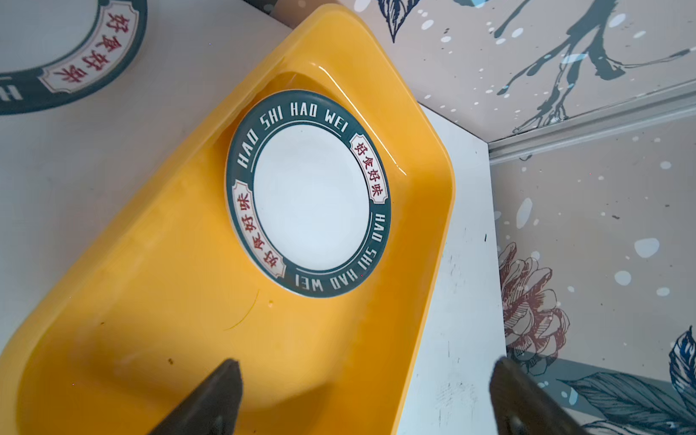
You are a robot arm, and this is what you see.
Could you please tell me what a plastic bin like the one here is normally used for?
It is normally used for holding, storing or carrying things.
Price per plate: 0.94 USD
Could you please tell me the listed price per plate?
0.94 USD
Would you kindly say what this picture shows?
The picture shows a round plate with a dark green patterned rim inside a yellow plastic bin, with part of a similar plate outside it.
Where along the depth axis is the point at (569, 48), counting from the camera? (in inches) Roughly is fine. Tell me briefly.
About 15 inches.
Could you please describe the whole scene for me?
A yellow bin sits on a pale surface with a white plate with a dark green, lettered rim inside it, and part of a matching plate is visible outside the bin. To the right are panels decorated with flowers, leaves and pale spots. Two dark, blurry gripper fingers reach in from the bottom edge.
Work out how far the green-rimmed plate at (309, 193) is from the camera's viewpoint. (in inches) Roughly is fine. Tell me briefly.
About 11 inches.
